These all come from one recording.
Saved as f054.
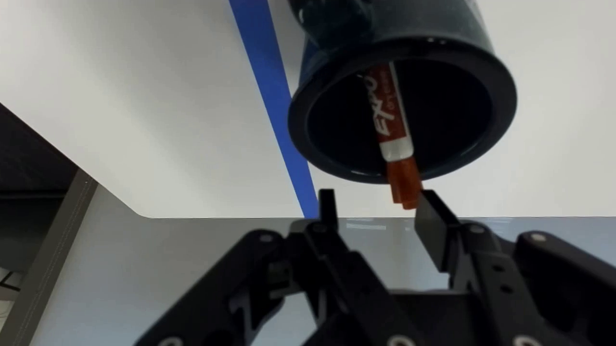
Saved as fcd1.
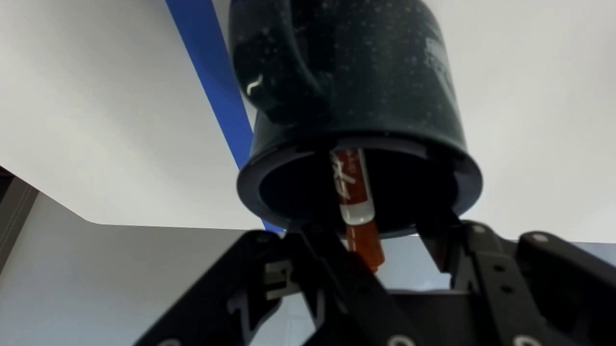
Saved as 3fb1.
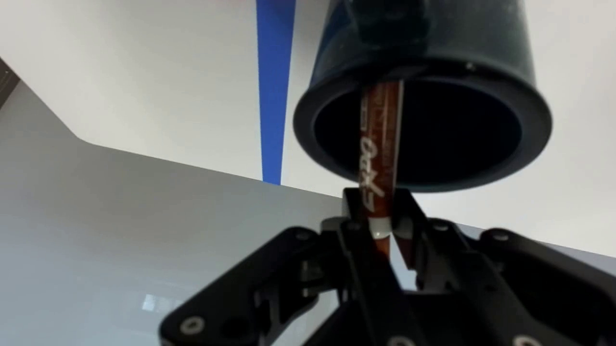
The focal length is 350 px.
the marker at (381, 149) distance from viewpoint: 14.9 cm
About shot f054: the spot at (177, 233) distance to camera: 124.3 cm
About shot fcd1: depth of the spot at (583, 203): 33.3 cm
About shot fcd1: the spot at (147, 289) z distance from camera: 105.0 cm
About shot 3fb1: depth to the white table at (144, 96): 32.5 cm
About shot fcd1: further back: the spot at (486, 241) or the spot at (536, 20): The spot at (536, 20)
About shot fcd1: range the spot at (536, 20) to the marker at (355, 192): 12.3 cm
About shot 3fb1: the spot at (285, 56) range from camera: 24.8 cm
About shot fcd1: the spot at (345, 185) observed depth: 17.0 cm
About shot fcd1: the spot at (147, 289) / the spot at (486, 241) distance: 112.5 cm
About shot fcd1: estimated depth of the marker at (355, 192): 17.0 cm
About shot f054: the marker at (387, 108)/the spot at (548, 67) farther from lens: The spot at (548, 67)
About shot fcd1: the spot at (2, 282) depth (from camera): 118.1 cm
